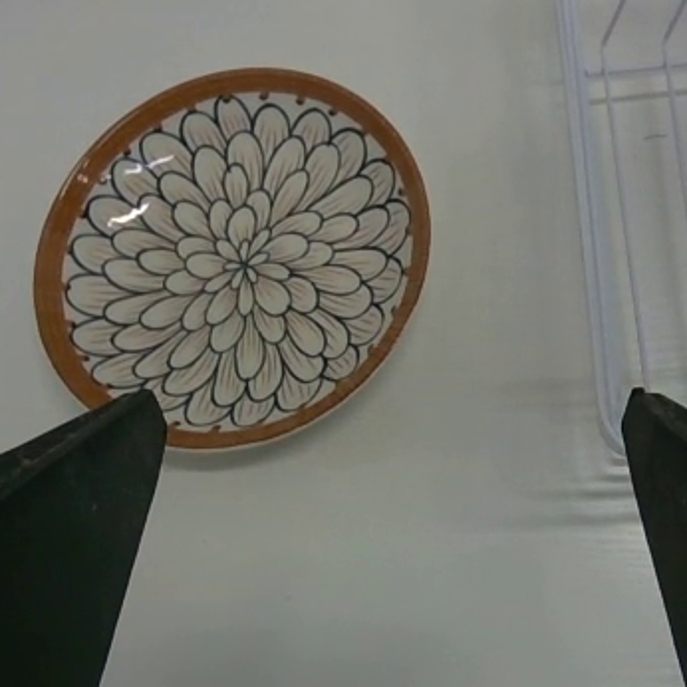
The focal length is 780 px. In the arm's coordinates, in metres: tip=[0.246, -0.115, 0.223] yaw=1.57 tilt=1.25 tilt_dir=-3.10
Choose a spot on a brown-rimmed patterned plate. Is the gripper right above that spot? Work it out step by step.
Brown-rimmed patterned plate: at (233, 249)
Where the gripper would land: (465, 533)
Error right in the image ≈ -0.119 m
Error up in the image ≈ 0.148 m
Image right, in the arm's axes = (cos(yaw), sin(yaw)) = (cos(1.57), sin(1.57)) = (0.001, 1.000)
Image up, in the arm's axes = (-sin(yaw), cos(yaw)) = (-1.000, 0.001)
Move = error right × image right + error up × image up = -0.119 × (0.001, 1.000) + 0.148 × (-1.000, 0.001) = (-0.148, -0.119) m
Goal = tip + move = (0.246, -0.115) + (-0.148, -0.119) = (0.098, -0.234) m
Length of the move = √((-0.148)² + (-0.119)²) = 0.190 m
Lined up (within 0.02 m)? 0.190 ≥ 0.02, so no
